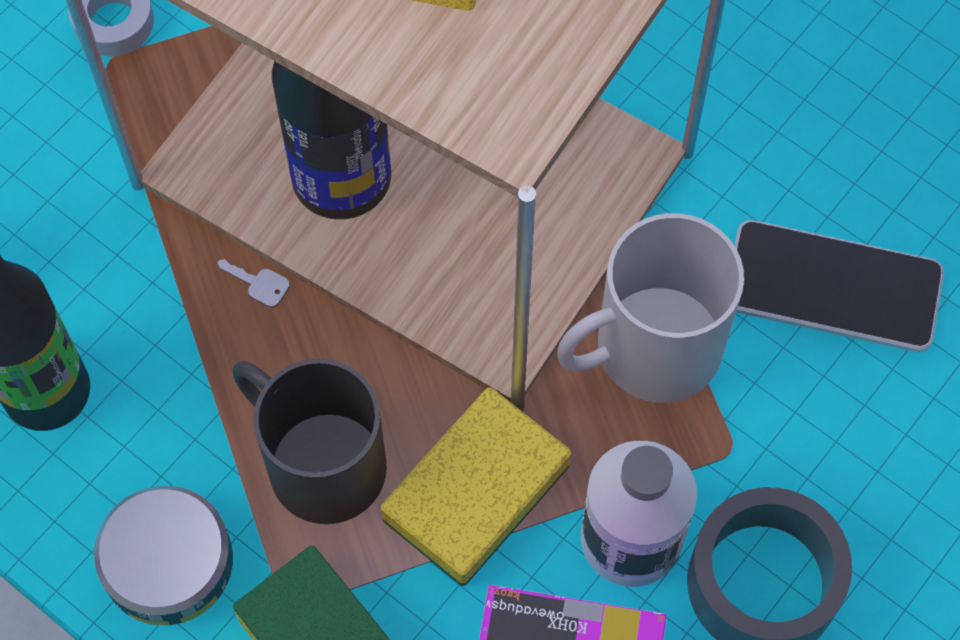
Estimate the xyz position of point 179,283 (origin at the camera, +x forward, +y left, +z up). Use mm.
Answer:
(1348, 206, 25)

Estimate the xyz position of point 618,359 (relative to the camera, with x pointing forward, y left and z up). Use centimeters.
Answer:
(128.0, -9.0, -2.6)

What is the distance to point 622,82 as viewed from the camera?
1.412 m

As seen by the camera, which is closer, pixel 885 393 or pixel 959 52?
pixel 885 393

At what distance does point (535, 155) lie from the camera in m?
1.031

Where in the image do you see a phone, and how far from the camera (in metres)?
[838, 286], 1.340 metres

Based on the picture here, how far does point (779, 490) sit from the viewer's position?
1240mm

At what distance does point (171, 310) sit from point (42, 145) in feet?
0.531

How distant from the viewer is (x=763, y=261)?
1.347 metres

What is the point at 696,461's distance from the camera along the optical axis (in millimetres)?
1296

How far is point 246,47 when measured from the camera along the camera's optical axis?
55.48 inches

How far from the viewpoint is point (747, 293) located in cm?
133.8

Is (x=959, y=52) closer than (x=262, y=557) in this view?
No

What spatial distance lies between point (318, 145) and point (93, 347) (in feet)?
0.716

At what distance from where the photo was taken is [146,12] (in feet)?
4.629

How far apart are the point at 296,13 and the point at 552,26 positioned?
0.456 ft

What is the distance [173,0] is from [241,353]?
320mm

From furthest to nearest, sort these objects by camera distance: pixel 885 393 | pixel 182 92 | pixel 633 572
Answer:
pixel 182 92
pixel 885 393
pixel 633 572
